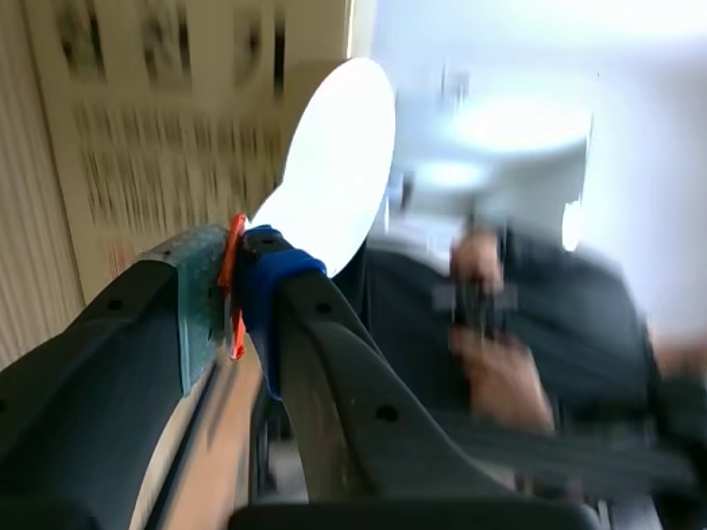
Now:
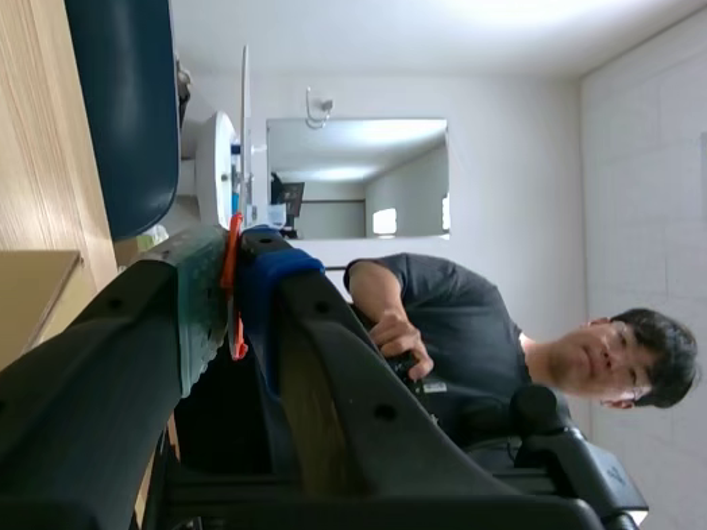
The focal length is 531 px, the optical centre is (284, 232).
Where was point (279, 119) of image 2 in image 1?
[412, 98]
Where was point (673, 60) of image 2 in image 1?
out of view
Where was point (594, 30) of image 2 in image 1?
out of view
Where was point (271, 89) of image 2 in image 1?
[409, 67]
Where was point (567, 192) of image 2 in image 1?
out of view
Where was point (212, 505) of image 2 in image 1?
hidden
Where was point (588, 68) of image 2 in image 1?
out of view
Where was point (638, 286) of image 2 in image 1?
out of view
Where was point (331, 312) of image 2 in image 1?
on the gripper
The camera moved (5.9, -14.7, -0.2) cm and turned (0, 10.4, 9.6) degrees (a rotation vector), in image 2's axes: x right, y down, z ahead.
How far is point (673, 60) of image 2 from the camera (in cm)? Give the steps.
Same point in image 1: out of view, so can't triangulate
Estimated depth ~ 202.9 cm
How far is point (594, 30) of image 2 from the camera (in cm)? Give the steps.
Same point in image 1: out of view, so can't triangulate
Estimated depth ~ 209.5 cm
